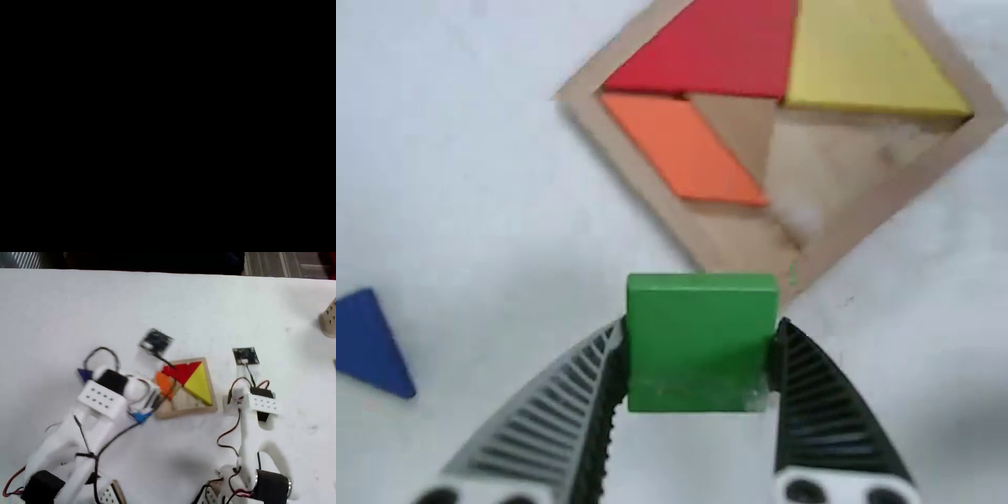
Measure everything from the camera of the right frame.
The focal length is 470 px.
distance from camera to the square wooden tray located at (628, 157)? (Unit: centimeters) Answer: Close to 17.8 cm.
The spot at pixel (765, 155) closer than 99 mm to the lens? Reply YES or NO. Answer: NO.
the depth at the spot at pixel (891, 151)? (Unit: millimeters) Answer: I'd estimate 178 mm.
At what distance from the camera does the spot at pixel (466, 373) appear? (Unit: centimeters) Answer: Looks like 19.3 cm.
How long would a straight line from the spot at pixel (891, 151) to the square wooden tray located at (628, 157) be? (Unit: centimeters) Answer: They're about 9.8 cm apart.
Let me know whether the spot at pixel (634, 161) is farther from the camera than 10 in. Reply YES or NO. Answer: NO.
